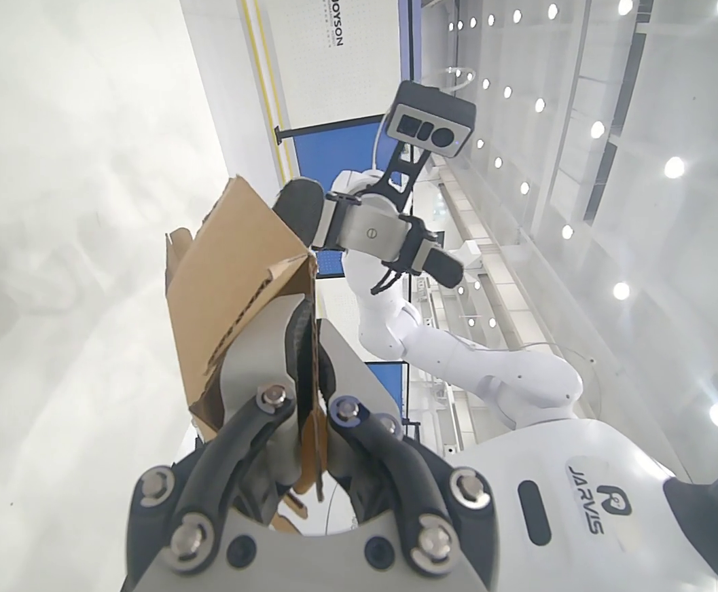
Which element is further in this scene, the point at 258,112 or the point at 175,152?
the point at 258,112

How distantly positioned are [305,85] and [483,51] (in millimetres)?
5311

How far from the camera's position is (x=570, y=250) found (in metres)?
5.119

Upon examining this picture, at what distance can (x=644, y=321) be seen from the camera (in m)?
4.066

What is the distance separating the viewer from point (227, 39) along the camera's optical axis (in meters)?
1.982

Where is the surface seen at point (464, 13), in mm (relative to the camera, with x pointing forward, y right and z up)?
(6135, 1889, 5018)

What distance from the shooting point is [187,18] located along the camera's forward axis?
1.526 meters

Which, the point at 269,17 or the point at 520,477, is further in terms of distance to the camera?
the point at 269,17

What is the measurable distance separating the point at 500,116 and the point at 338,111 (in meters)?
4.842

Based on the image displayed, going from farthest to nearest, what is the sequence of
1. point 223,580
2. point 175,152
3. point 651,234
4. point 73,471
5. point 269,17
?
point 651,234 > point 269,17 > point 175,152 > point 73,471 > point 223,580

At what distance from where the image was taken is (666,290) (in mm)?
3822

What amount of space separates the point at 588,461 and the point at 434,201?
22.272 feet

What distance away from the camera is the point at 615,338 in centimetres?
444.5

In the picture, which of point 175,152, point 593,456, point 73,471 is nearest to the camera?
point 73,471

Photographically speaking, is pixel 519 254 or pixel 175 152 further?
pixel 519 254

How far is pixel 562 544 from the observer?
32.1 centimetres

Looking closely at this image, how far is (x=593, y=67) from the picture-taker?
4.395 metres

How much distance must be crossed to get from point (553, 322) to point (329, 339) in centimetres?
610.8

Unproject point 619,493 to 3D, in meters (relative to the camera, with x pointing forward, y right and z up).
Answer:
(0.343, 0.276, -0.207)

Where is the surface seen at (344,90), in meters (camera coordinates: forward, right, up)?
(2.646, -0.118, 1.613)

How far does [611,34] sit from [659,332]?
352.1 cm

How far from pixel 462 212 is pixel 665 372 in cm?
412.2

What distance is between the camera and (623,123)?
165.93 inches
